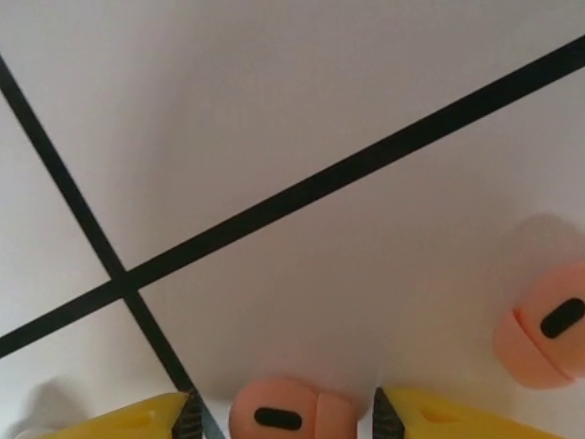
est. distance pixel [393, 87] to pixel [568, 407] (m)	0.059
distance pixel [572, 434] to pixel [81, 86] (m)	0.102
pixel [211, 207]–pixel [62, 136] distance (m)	0.030
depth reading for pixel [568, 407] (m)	0.089
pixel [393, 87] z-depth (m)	0.082
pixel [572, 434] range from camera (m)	0.090
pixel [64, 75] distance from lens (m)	0.092
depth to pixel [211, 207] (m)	0.092
